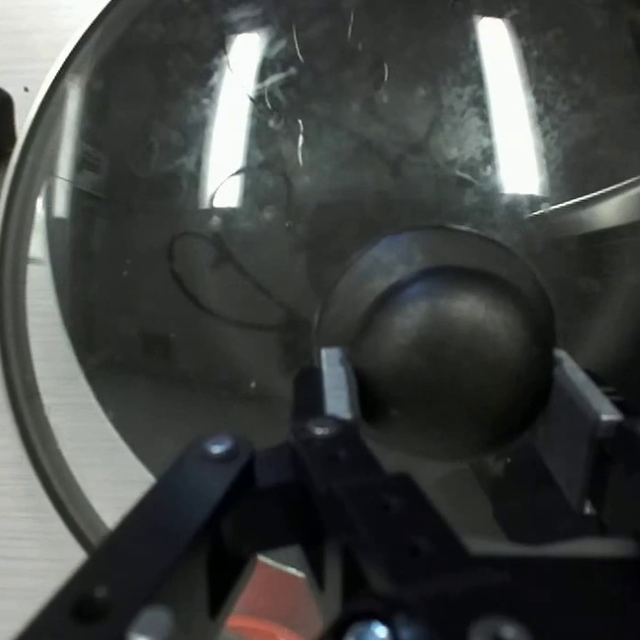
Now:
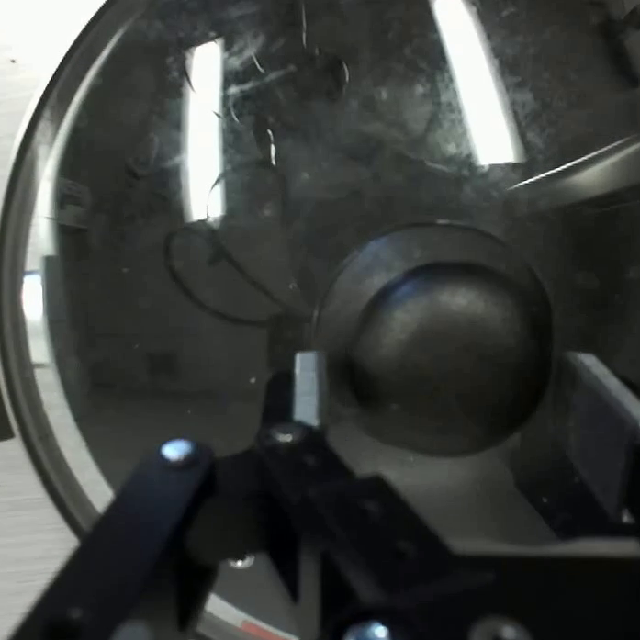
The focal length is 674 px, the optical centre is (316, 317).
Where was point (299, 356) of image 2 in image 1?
moved
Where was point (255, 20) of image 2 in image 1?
out of view
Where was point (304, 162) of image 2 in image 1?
[343, 82]
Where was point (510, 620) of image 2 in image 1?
on the gripper
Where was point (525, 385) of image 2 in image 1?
moved
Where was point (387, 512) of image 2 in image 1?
on the gripper
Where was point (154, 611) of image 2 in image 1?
on the gripper
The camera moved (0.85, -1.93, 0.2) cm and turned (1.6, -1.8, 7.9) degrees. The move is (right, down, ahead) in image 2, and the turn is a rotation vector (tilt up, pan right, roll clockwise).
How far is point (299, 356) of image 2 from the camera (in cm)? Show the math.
Same point in image 1: it moved, so can't triangulate
Estimated depth ≈ 16.0 cm
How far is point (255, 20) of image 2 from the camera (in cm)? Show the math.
Same point in image 1: out of view, so can't triangulate
Estimated depth ≈ 19.5 cm
